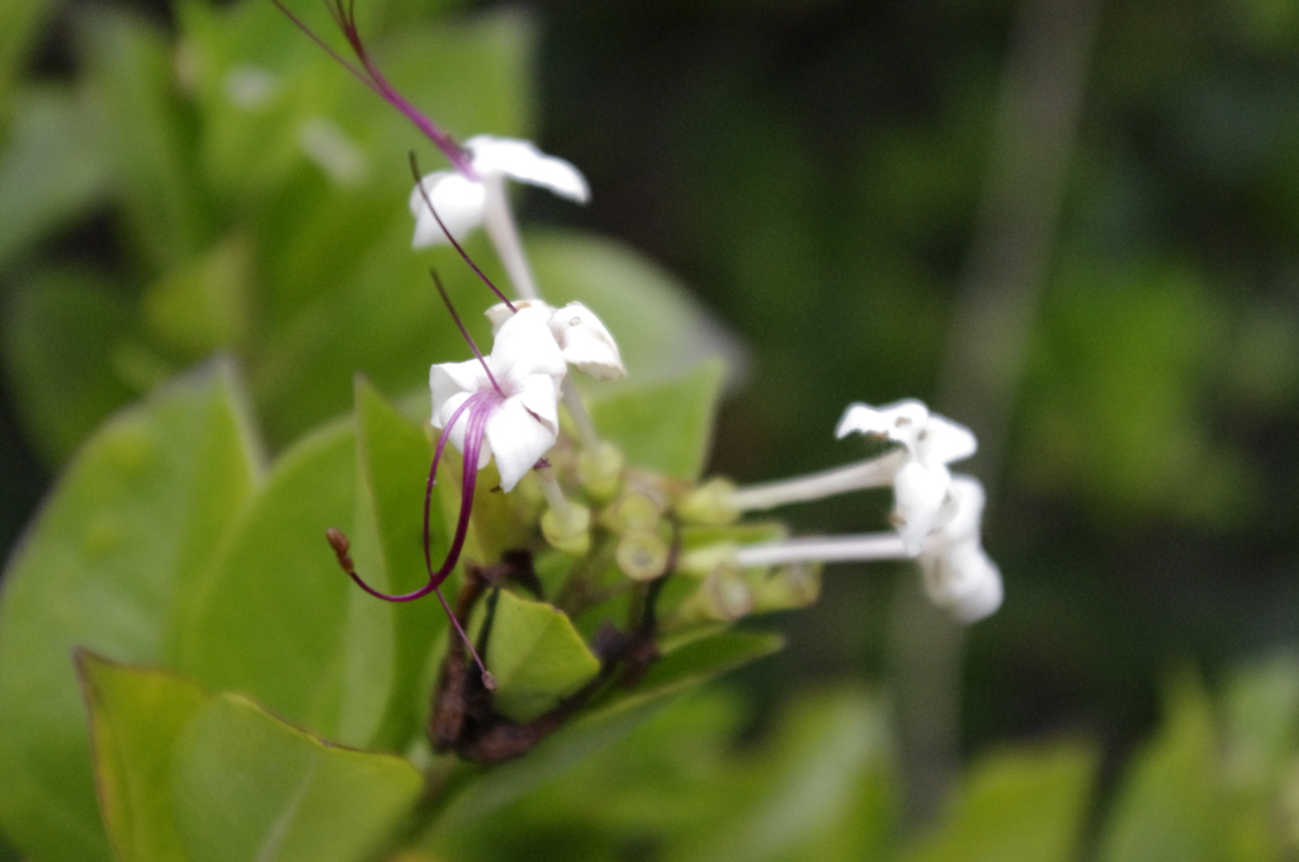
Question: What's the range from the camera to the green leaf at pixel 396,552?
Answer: 227 mm

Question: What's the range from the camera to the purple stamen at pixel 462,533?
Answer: 205 mm

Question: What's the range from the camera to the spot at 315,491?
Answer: 248 mm

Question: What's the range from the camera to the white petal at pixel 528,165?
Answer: 233 mm

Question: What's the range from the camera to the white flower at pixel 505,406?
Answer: 199 mm

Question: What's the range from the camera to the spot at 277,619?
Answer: 253 mm

